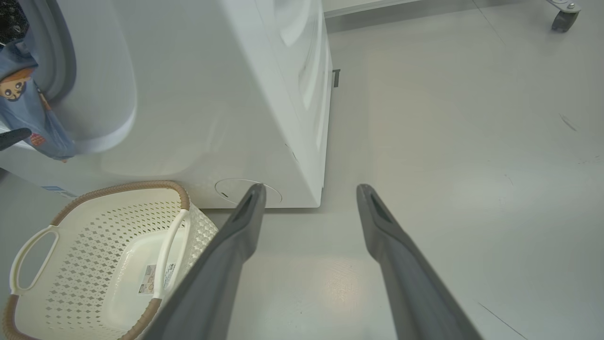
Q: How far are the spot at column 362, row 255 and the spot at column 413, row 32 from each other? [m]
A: 0.721m.
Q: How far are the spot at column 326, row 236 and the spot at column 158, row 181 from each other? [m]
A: 0.287m.
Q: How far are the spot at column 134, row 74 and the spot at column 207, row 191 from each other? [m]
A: 0.211m.
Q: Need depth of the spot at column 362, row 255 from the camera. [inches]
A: 14.4in.
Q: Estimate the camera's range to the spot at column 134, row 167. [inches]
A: 13.4in.
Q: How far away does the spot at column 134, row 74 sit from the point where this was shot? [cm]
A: 20.5cm.
